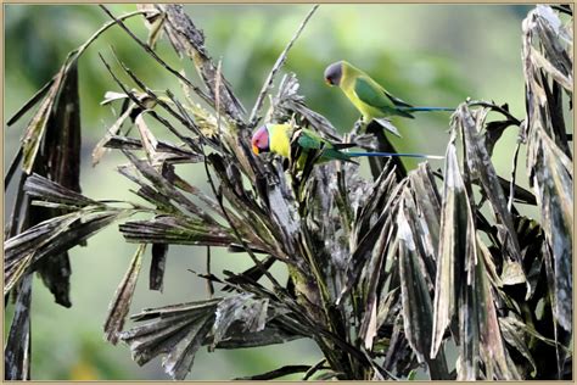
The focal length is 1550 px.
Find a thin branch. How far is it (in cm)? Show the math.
Position in the image: (276, 70)
Endpoints: (248, 127), (315, 5)
Size in pixels = sqrt((315 - 248)**2 + (127 - 5)**2) = 139 px
Actual size ~ 24.2 cm
Distance from the camera = focal length * actual size / size in pixels = 1550 * 24.2 / 139 = 269.9 cm
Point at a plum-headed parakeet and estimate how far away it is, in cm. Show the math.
Position in the image: (311, 143)
Endpoints: (252, 138), (440, 157)
Size in pixels = sqrt((440 - 252)**2 + (157 - 138)**2) = 189 px
Actual size ~ 31.9 cm
Distance from the camera = focal length * actual size / size in pixels = 1550 * 31.9 / 189 = 261.6 cm
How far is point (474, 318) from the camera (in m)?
2.26
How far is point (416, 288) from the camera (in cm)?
232.8
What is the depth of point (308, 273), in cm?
256.2
